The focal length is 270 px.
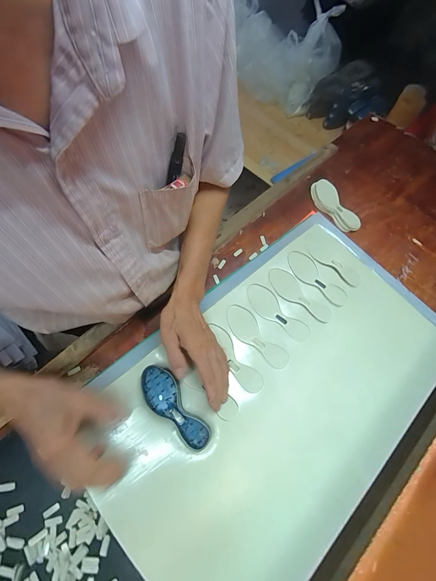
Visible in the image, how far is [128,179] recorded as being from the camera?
0.837 ft

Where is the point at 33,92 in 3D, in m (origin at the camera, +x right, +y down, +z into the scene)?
(-0.113, -0.121, 0.163)

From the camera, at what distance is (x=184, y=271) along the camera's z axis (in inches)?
16.42

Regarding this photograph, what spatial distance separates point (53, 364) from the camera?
0.452 m

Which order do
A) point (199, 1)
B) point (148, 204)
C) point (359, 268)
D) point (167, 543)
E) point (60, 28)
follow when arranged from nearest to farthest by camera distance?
point (60, 28), point (199, 1), point (148, 204), point (167, 543), point (359, 268)

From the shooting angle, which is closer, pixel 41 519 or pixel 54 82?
pixel 54 82

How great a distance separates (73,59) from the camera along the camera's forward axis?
0.158 m

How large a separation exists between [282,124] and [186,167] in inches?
37.41

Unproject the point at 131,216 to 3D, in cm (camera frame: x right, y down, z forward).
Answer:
(-9.5, -8.1, 29.1)

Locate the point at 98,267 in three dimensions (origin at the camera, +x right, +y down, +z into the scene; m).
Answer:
(-0.127, -0.025, 0.282)

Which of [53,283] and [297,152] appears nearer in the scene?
[53,283]

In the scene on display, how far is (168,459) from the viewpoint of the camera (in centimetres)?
38.2

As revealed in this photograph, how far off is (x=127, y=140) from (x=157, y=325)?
0.335 metres

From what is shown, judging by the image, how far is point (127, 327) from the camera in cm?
49.7

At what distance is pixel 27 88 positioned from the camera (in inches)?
6.29

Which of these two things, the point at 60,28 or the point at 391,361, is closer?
the point at 60,28

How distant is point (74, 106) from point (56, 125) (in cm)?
1.8

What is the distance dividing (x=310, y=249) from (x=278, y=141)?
72.2 centimetres

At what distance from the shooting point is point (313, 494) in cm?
36.9

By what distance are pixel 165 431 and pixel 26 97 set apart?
0.403 m

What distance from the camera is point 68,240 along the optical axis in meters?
0.245

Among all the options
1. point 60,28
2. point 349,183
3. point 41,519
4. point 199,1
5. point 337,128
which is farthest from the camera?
point 337,128

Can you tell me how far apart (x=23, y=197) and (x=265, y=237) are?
45.8 cm
